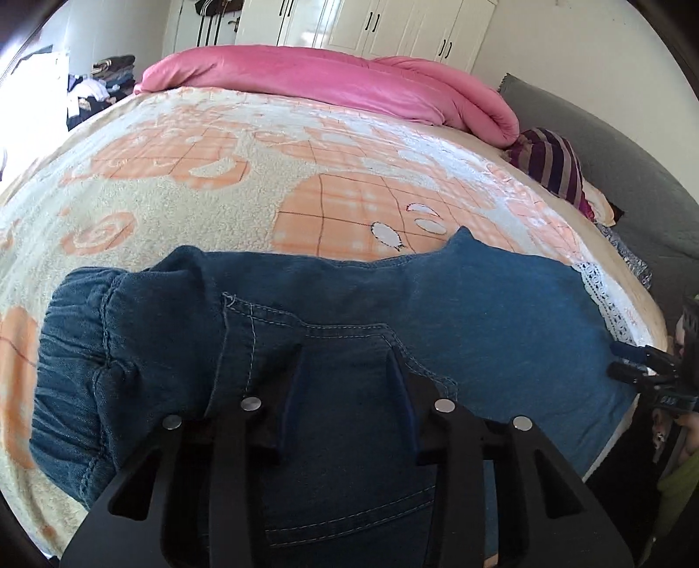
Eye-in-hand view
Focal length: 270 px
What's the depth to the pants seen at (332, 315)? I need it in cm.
Approx. 12.5cm
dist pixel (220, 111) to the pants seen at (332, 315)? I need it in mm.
Approx. 474mm
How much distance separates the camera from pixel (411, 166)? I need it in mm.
Approx. 363mm
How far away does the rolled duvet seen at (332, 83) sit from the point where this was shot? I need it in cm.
Approx. 60.8cm
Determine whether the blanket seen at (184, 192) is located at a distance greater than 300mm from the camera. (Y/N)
N
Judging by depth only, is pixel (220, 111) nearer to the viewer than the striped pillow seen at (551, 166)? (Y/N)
Y
